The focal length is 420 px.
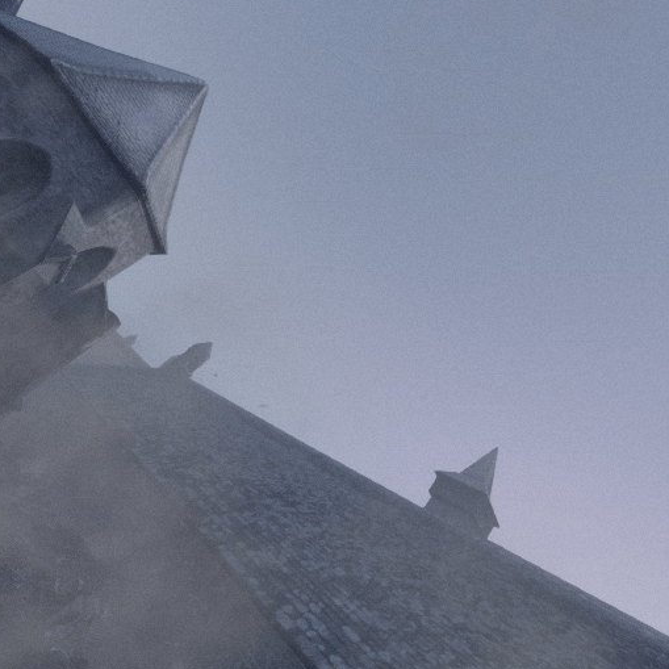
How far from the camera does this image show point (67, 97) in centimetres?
933

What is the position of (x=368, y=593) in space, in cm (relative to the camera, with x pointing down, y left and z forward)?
(744, -105, 1218)

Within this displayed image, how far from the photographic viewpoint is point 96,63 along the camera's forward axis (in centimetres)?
1047

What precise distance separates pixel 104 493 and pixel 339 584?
11713mm

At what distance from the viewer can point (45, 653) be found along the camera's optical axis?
7.19 metres

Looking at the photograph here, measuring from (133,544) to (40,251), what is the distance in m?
11.2

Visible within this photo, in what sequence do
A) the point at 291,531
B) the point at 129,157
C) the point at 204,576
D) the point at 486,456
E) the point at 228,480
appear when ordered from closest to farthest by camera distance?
the point at 129,157 < the point at 204,576 < the point at 291,531 < the point at 228,480 < the point at 486,456

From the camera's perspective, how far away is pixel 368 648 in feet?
33.3

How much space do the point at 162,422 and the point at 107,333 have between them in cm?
1437

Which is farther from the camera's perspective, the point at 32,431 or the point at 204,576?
the point at 32,431

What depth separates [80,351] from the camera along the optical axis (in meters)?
11.8

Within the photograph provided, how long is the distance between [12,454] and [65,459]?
7.09 metres

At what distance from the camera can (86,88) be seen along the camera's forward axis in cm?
973

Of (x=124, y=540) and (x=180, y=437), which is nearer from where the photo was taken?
(x=124, y=540)

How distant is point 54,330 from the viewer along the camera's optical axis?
11495 millimetres

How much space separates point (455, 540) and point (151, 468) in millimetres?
12844

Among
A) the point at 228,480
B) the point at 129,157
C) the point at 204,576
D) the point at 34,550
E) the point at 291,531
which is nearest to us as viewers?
the point at 129,157

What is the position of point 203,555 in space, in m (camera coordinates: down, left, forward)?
(6.91, 4.03, 13.66)

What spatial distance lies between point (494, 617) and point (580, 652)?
2.20 meters

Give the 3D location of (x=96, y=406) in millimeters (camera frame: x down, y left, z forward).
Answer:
(4250, 13855, 26038)

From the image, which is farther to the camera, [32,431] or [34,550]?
[32,431]

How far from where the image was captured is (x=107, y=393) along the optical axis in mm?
29315

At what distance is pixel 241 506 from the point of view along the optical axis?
16.3 m
